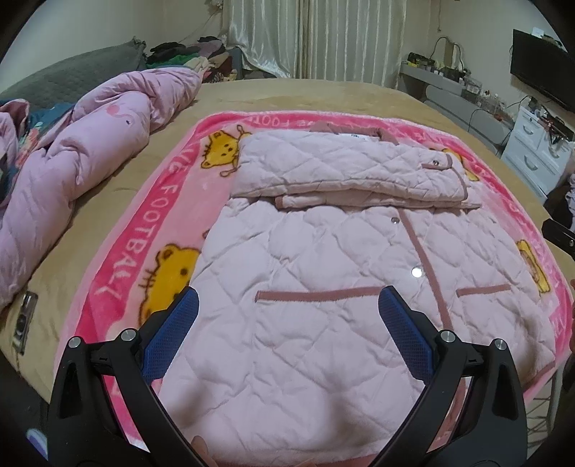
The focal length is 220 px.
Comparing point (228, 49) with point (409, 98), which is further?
point (228, 49)

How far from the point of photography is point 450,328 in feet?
0.594

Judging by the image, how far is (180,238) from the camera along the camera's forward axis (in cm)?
33.2

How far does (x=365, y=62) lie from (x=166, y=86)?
2515mm

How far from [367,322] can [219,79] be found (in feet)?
6.843

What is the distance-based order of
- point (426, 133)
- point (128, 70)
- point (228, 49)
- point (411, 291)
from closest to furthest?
point (411, 291) → point (426, 133) → point (128, 70) → point (228, 49)

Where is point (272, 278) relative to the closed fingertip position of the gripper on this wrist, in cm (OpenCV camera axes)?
(-1.6, 2.1, 11.1)

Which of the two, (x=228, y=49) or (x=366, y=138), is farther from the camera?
(x=228, y=49)

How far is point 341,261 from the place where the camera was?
0.257 metres

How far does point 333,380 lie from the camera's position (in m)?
0.155

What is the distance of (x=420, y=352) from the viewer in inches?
2.50

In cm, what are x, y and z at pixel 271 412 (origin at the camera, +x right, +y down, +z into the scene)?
(-1.3, 15.0, 13.4)

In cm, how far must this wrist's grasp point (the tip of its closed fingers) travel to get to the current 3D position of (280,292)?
10.2

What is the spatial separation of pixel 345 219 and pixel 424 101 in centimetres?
250.3

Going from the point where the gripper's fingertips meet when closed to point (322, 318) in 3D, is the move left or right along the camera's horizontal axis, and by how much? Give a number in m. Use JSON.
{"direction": "right", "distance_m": 0.034}

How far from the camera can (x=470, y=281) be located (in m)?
0.224

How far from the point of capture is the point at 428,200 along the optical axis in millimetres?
328

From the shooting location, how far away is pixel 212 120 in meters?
0.658

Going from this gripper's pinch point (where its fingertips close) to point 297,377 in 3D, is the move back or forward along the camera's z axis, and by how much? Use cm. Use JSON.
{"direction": "forward", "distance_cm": 2.9}

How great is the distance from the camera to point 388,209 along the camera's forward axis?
1.092 ft

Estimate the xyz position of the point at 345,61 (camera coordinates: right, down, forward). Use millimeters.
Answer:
(704, -2032, 2053)

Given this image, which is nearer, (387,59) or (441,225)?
(441,225)

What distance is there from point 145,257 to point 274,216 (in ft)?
0.719

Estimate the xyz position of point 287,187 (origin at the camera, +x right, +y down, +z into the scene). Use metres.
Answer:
(0.000, -0.063, 0.331)

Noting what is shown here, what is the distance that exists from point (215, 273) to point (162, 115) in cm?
78.1

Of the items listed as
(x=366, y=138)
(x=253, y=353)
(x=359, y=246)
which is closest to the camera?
(x=253, y=353)

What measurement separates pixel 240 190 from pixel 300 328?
0.779 ft
